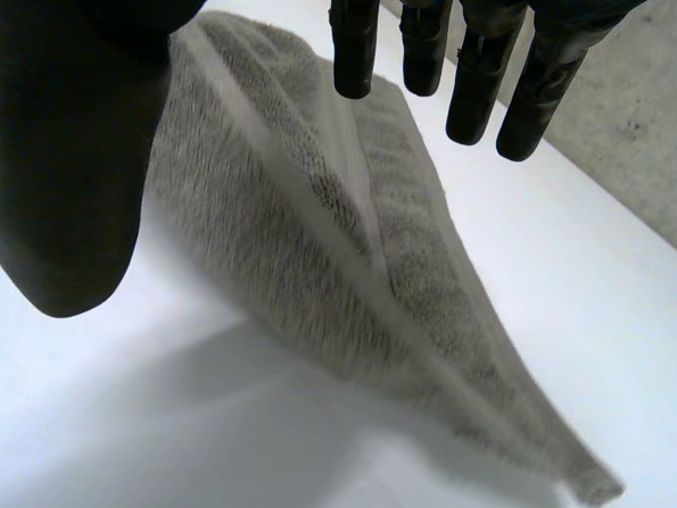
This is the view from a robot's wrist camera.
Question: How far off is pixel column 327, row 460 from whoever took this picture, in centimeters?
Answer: 16.8 cm

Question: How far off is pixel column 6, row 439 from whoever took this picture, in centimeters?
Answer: 13.6 cm

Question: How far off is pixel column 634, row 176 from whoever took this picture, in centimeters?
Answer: 55.7 cm

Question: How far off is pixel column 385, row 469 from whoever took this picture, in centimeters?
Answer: 17.6 cm

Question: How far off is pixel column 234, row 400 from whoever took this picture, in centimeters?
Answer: 16.8 cm

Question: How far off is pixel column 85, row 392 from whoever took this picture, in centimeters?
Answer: 15.1 cm

